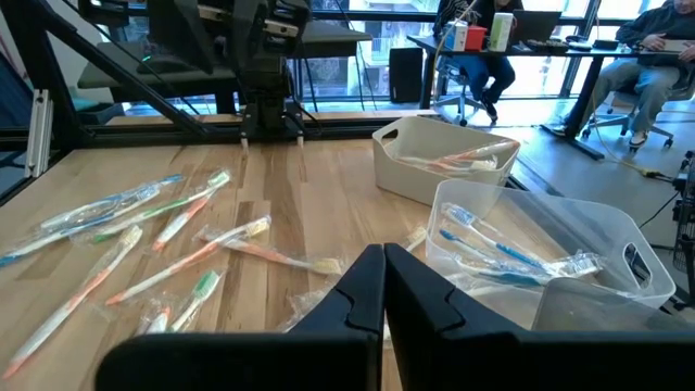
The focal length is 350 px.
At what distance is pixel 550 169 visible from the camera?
260.5cm

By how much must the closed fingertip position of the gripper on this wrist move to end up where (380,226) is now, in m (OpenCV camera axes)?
(0.024, 0.022, 0.358)

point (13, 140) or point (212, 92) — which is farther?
point (212, 92)

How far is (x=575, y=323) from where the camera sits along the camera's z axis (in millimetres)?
291

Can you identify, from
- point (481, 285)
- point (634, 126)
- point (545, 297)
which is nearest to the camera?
point (545, 297)

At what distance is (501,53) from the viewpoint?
221.1 centimetres

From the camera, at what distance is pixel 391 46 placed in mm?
3487

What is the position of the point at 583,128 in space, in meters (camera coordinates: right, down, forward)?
(2.093, -0.612, 3.210)

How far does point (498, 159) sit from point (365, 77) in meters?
3.315

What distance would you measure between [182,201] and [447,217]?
13.87 inches

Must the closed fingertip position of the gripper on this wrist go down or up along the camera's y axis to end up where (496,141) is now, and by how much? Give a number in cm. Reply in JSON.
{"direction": "up", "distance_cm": 9.9}

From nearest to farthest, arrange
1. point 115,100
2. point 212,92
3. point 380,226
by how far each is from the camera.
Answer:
point 380,226 < point 115,100 < point 212,92

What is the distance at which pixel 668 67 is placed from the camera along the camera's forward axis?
9.610 feet

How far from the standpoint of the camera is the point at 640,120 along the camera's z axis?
299.5 centimetres

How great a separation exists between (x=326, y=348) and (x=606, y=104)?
4238 mm

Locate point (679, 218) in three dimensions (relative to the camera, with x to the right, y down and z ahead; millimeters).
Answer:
(1383, 99, 1495)

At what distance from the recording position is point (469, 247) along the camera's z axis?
1.297ft

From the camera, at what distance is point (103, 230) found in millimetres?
425

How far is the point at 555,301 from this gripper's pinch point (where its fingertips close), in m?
0.235

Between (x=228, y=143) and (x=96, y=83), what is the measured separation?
0.376m

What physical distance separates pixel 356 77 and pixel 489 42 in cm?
162.1

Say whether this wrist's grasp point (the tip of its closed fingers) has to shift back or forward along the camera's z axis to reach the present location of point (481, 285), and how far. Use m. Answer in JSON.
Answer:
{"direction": "forward", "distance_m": 0.247}

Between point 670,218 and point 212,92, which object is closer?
point 212,92

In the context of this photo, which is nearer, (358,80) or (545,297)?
(545,297)

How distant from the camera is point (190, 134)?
0.671m

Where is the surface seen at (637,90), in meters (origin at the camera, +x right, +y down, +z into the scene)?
(2.454, -0.909, 3.037)

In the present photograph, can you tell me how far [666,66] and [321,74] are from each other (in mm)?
2993
